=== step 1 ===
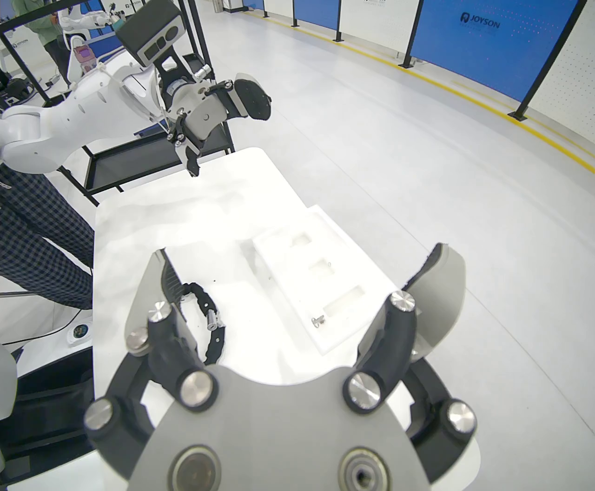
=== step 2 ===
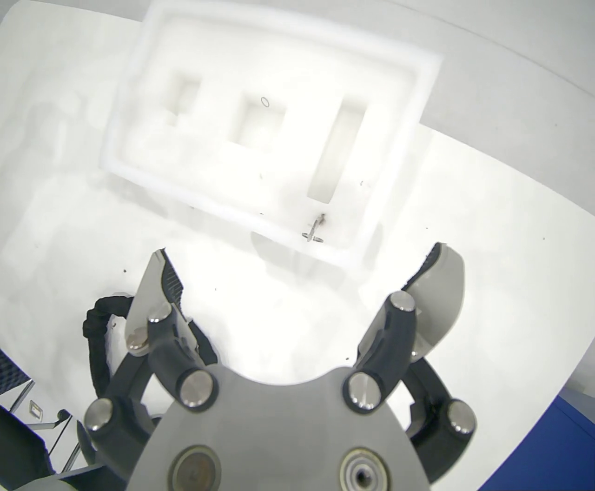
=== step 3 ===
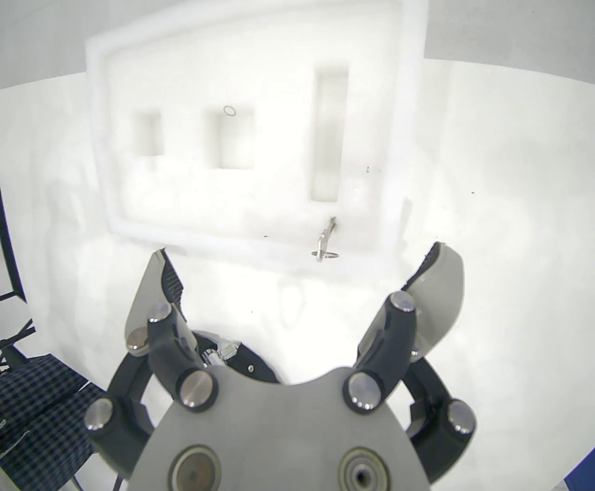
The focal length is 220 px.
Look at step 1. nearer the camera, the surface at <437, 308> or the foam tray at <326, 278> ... The surface at <437, 308>.
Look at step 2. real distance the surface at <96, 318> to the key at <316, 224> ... 30.8 cm.
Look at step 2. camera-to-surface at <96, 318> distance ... 28.2 cm.
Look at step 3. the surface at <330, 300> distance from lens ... 24.3 cm.
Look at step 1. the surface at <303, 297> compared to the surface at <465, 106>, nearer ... The surface at <303, 297>.
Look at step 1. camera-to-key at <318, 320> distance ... 44.4 cm.
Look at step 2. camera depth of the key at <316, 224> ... 22.2 cm.
